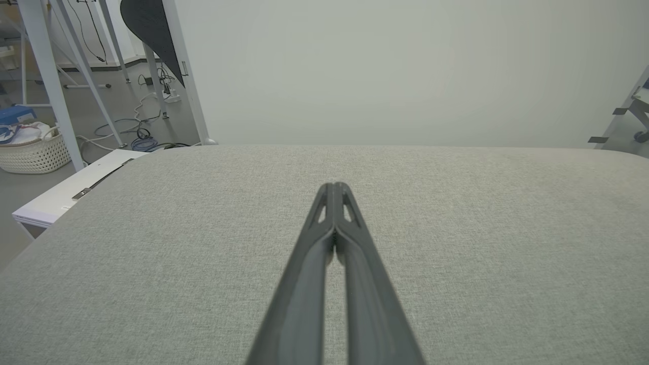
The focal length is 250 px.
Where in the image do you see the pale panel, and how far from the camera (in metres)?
(405, 71), 0.607 metres

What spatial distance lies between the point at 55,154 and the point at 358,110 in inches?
50.81

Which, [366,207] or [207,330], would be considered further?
[366,207]

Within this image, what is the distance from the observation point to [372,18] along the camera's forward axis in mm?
542

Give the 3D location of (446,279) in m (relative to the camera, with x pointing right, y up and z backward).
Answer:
(0.117, -0.101, -0.231)

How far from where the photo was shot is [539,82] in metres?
0.61

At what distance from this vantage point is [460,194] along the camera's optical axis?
0.33 meters

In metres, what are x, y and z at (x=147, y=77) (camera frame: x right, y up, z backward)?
(-1.607, 0.881, -2.211)

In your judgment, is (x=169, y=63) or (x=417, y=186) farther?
(x=169, y=63)

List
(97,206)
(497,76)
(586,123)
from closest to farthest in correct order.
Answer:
(97,206)
(497,76)
(586,123)

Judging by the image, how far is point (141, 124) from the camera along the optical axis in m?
1.42

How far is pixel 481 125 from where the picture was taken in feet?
2.25

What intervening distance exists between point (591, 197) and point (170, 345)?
0.53 meters

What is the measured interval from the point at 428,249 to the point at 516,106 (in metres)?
0.62

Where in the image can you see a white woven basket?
[32,152]

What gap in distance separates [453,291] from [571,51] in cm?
71.9

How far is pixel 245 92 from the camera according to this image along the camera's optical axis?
647mm

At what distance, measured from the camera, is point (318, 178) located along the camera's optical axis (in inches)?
14.17

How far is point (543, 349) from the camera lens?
184 millimetres
